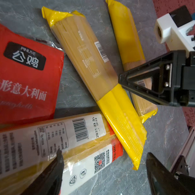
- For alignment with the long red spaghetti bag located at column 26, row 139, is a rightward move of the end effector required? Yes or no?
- No
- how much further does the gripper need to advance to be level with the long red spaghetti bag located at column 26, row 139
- Approx. 1.8 centimetres
